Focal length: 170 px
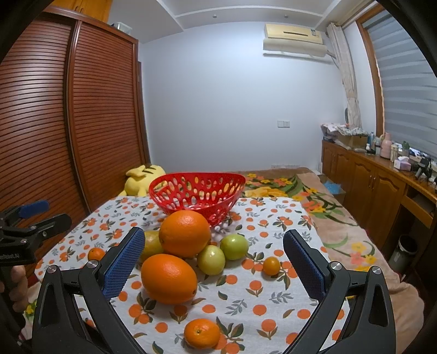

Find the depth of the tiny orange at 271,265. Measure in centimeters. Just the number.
24.7
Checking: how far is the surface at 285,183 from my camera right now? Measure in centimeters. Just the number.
129.7
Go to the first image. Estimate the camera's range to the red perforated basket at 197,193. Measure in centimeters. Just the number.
52.5
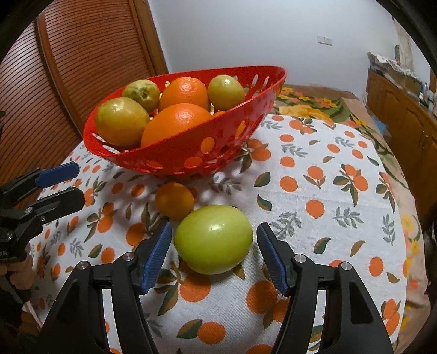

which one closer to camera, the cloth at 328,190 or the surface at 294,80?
cloth at 328,190
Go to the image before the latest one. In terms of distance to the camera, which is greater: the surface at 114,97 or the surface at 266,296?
surface at 114,97
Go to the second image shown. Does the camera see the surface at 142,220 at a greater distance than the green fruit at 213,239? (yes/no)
yes
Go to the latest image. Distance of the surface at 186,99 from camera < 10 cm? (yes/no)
no
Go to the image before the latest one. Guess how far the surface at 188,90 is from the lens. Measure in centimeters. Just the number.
205.4
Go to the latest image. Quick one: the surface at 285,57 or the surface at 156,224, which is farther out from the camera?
surface at 285,57
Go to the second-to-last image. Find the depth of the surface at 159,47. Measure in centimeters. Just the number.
183.0
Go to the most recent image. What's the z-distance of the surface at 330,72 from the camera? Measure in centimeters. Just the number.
128.1
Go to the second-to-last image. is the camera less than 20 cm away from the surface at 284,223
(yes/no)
no
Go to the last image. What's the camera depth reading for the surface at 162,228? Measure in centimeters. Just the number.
10.6
